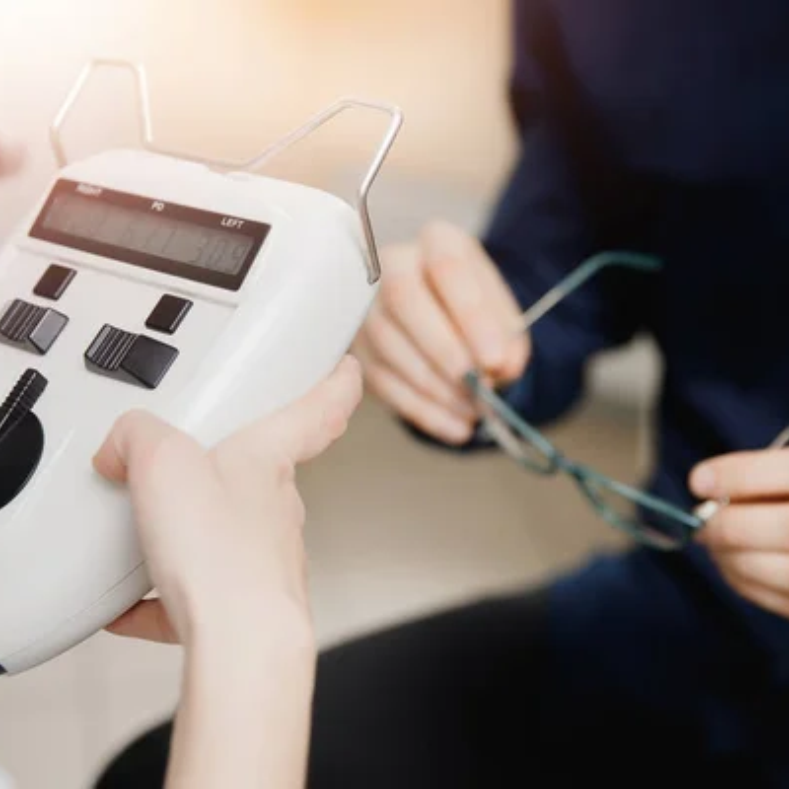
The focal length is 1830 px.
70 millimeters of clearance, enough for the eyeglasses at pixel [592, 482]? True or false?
false

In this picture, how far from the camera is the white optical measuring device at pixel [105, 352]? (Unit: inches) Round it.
About 23 inches.

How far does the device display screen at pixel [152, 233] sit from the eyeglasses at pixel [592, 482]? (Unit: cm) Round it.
Straight line: 23 centimeters.

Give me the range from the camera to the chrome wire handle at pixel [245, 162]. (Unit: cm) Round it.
It's roughly 63 centimeters from the lens.

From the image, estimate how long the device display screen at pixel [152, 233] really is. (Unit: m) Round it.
I'd say 0.07 meters.

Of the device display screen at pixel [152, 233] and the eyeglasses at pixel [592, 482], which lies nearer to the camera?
The nearer one is the device display screen.

